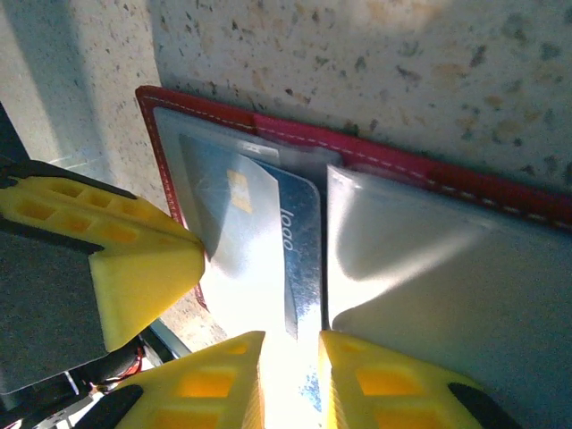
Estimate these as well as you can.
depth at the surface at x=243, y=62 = 8 cm
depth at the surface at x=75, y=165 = 28 cm
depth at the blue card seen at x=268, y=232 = 9 cm
